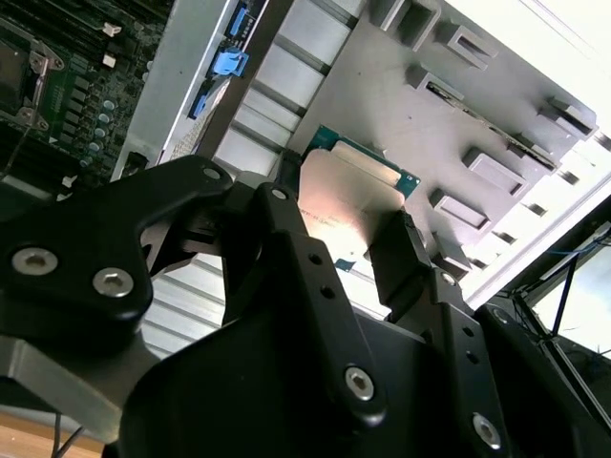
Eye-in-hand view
### How far is the cpu at (348, 196) from me, looking through this camera? (in centimetres) No need to be exact. Write numbers in words.
fifteen centimetres

### Compare pixel (410, 327) with pixel (377, 147): which one is closer to the camera?
pixel (410, 327)

### Estimate how far from the lens pixel (277, 271) is. (in centimetres) No need to be exact. Write numbers in words.
nine centimetres

